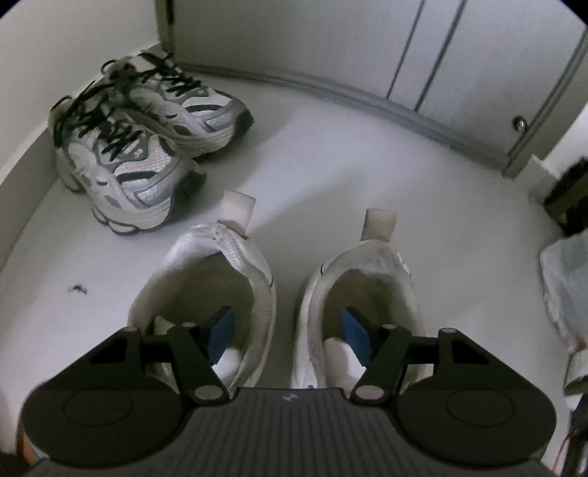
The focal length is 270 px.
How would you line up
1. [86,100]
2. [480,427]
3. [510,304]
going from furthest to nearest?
[510,304] → [86,100] → [480,427]

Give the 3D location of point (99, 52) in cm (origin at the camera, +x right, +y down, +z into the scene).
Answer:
(-29.7, -30.8, 26.6)

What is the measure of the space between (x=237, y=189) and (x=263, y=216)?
0.048m

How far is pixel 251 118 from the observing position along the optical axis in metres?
0.311

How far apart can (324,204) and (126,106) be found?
0.924 ft

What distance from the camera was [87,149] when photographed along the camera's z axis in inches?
8.46

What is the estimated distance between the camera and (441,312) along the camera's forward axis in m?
0.257

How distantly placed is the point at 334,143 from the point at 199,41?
1.101 feet

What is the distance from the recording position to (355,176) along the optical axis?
13.16 inches

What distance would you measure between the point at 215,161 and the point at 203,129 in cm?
5.2

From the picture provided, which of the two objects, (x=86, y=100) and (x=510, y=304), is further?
(x=510, y=304)

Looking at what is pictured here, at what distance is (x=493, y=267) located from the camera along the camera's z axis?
29.0 cm

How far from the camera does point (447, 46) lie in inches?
10.96

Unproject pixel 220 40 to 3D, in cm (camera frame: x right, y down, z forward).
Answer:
(-12.5, -37.8, 38.1)

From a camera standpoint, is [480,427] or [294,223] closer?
[480,427]

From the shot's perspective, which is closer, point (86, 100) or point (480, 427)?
point (480, 427)

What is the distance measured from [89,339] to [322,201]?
29.5 cm

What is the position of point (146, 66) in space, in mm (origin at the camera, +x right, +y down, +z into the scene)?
(-176, -223, 247)

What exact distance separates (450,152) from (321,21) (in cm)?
30.4

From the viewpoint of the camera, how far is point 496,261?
295mm

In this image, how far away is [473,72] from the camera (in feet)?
0.962

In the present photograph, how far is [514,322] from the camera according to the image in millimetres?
255

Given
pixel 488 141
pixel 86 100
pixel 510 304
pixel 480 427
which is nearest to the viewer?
pixel 480 427
